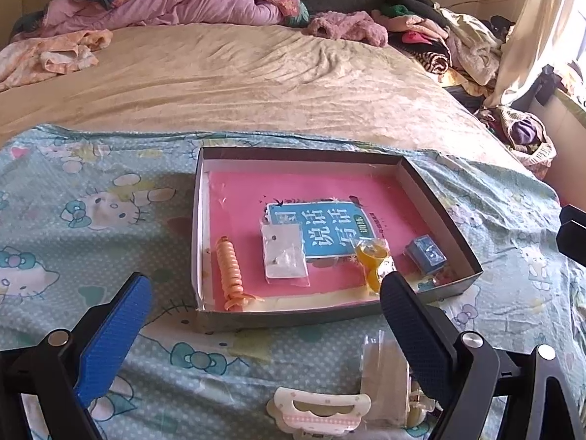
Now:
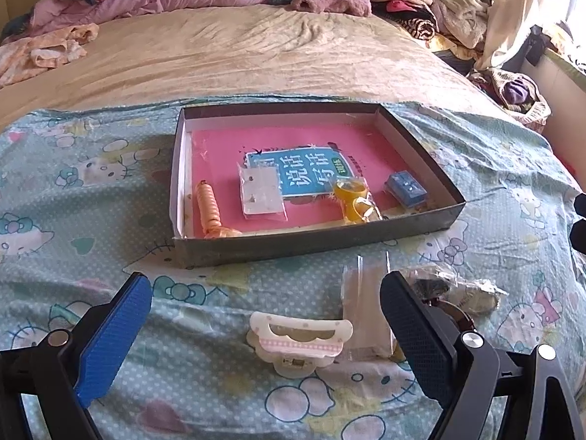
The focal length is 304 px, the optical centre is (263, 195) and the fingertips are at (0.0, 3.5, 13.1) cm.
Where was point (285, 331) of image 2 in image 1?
[307, 406]
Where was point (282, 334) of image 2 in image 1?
[305, 409]
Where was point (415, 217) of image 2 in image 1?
[435, 288]
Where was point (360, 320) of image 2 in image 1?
[377, 393]
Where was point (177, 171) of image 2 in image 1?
[197, 222]
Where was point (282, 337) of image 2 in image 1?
[304, 413]
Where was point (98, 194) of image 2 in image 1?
[108, 240]
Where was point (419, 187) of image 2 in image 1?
[439, 254]
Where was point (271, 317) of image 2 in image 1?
[295, 393]
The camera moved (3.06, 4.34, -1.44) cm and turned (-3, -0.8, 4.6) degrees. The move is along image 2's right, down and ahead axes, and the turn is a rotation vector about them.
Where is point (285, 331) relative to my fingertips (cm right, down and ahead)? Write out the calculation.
Match in image 1: (307, 406)
Lens distortion: too large to triangulate
Depth ≈ 20.0 cm
Right of the camera ≈ 1.5 cm
Down from the camera ≈ 9.6 cm
Offset = (right, down, depth) - fingertips = (1.5, 9.6, 20.0) - (0.0, 3.5, 13.1) = (1.5, 6.1, 6.9) cm
Would the fingertips close on that exact spot? no
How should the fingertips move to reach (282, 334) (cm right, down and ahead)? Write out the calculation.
Match in image 1: (305, 409)
Lens distortion: too large to triangulate
Depth ≈ 20.0 cm
Right of the camera ≈ 1.4 cm
Down from the camera ≈ 9.8 cm
Offset = (right, down, depth) - fingertips = (1.4, 9.8, 20.0) - (0.0, 3.5, 13.1) = (1.4, 6.3, 6.9) cm
Would the fingertips close on that exact spot? no
